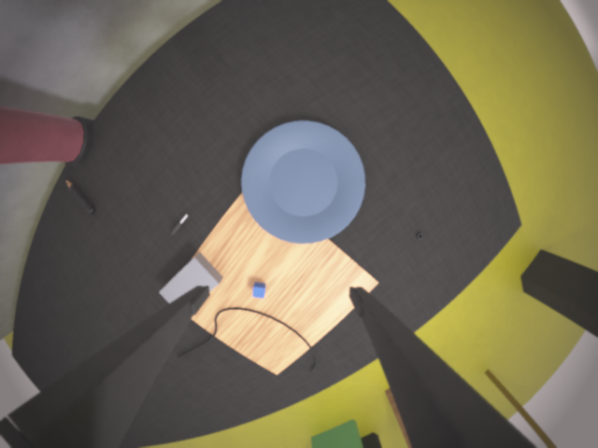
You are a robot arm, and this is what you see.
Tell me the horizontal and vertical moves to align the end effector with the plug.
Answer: left 16.0 centimeters, then up 0.4 centimeters
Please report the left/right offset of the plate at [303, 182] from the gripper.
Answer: right 1.9 centimeters
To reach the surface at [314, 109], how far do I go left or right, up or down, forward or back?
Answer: right 3.5 centimeters, then up 16.4 centimeters, then forward 20.7 centimeters
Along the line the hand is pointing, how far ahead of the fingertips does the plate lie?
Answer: 20.4 centimeters
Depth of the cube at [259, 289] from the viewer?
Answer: 33.0 centimeters
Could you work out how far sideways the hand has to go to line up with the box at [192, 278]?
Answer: left 14.0 centimeters
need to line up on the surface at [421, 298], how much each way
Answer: right 22.7 centimeters, then down 12.8 centimeters
